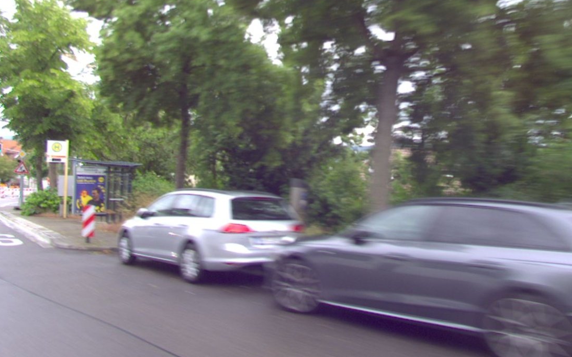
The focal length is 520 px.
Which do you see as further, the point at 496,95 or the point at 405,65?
the point at 496,95

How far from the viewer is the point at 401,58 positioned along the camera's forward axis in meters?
9.19

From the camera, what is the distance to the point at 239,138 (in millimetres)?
19527

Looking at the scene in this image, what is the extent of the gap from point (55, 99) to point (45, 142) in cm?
222

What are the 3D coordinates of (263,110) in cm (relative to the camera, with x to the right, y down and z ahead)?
(-59, -183, 1443)

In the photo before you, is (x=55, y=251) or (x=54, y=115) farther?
(x=54, y=115)

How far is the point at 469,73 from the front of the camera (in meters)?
11.3

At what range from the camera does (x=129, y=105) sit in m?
15.9

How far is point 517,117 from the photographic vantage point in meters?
11.2

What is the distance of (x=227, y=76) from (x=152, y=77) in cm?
317

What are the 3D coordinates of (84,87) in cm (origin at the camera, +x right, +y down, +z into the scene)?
(-1101, -489, 2976)

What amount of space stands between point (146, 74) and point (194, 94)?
146 centimetres

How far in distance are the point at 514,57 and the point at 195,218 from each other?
6798 millimetres

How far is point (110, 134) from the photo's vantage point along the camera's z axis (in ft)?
93.7

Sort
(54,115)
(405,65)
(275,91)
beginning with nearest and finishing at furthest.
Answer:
(405,65), (275,91), (54,115)

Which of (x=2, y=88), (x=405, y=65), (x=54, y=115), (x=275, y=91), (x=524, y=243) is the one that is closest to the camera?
(x=524, y=243)

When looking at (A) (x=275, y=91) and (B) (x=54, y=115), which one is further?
(B) (x=54, y=115)

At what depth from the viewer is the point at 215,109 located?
13.1 meters

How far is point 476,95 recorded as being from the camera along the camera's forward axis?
1256cm

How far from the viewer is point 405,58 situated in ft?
30.7

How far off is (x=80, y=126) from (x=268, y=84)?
55.0 feet

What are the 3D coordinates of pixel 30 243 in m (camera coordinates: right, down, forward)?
(-6.81, 1.68, 14.68)

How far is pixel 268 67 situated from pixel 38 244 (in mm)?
7833
